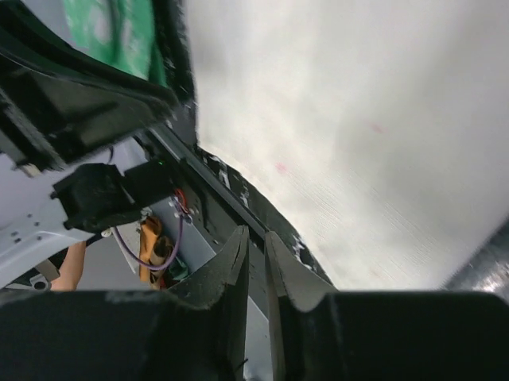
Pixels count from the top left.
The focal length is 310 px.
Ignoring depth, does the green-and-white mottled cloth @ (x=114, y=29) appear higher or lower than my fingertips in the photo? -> In the photo, the green-and-white mottled cloth @ (x=114, y=29) appears higher than the fingertips.
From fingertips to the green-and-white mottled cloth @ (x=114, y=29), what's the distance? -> Close to 31.5 cm.
